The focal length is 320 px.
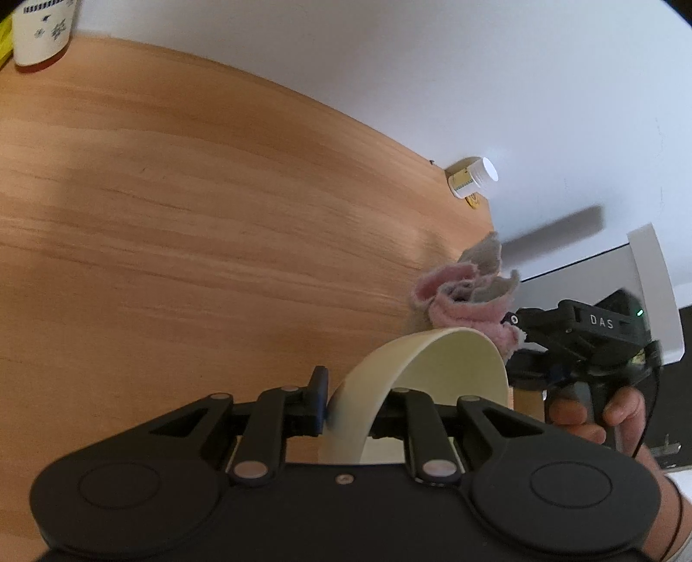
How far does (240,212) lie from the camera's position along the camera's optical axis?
0.774 feet

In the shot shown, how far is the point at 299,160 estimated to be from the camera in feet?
0.930

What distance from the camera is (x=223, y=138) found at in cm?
23.8

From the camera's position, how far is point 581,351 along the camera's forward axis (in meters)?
0.163

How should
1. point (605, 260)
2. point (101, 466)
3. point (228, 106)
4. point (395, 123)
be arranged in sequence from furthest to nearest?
point (605, 260) → point (395, 123) → point (228, 106) → point (101, 466)

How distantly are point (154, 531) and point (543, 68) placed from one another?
443mm

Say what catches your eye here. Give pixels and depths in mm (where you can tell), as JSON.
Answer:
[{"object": "plain white wall", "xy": [432, 65], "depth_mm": 269}, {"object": "pill bottle", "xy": [471, 176], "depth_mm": 412}, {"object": "bowl", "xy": [432, 368]}, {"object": "patterned mug", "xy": [41, 30]}, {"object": "wooden tabletop", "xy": [194, 207], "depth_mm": 213}]

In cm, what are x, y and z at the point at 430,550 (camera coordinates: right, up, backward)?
(1.3, -4.0, -3.9)

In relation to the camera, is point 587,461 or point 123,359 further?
point 123,359

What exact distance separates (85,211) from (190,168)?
0.296 ft

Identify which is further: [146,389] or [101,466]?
[146,389]

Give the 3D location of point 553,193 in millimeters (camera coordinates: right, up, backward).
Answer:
(371, 193, -486)

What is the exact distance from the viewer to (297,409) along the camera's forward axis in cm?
9.8

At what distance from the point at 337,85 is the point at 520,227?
1.623 feet

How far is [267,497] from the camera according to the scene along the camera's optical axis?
2.02 inches

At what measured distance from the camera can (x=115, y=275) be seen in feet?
0.554

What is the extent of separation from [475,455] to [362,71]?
13.82 inches

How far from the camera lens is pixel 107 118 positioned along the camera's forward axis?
174 mm
